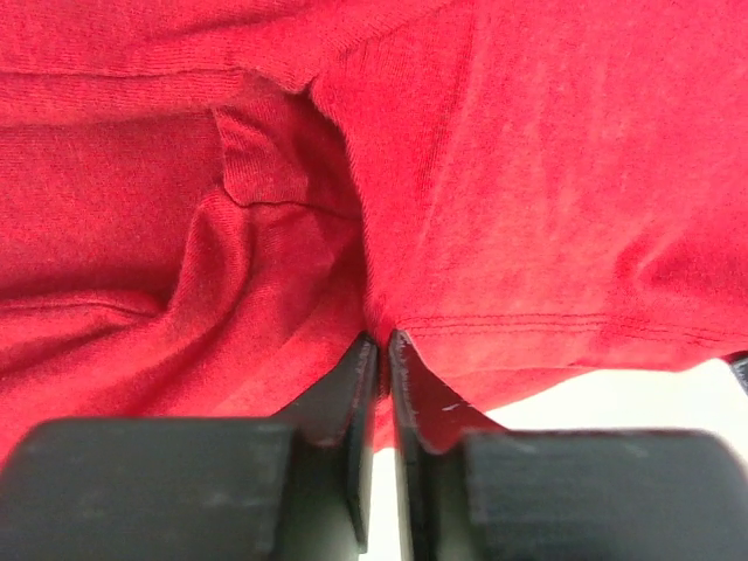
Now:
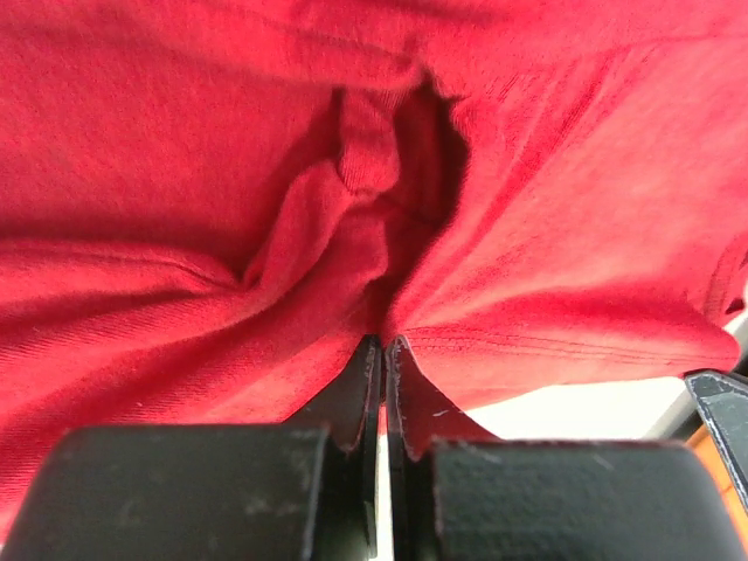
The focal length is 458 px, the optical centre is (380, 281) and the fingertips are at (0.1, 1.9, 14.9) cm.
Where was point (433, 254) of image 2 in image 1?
[374, 245]
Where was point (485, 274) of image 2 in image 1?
[458, 254]
